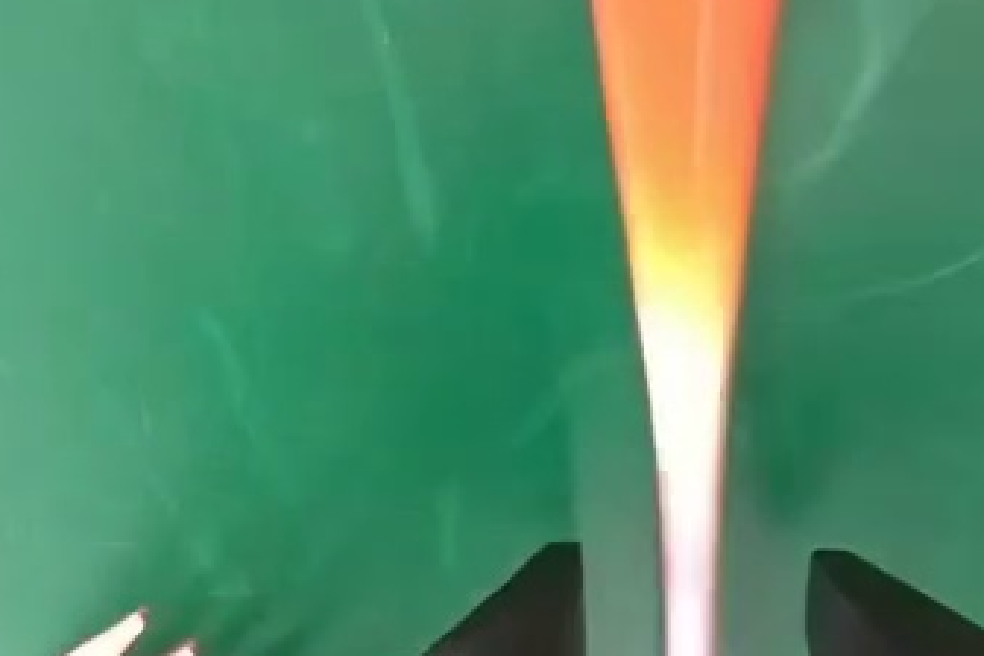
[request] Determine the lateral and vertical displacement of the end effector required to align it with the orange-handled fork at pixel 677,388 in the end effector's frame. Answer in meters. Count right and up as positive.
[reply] [-0.003, 0.023]
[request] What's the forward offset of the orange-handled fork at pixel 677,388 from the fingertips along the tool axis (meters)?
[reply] 0.005
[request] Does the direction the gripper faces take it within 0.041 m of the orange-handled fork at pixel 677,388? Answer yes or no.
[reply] yes
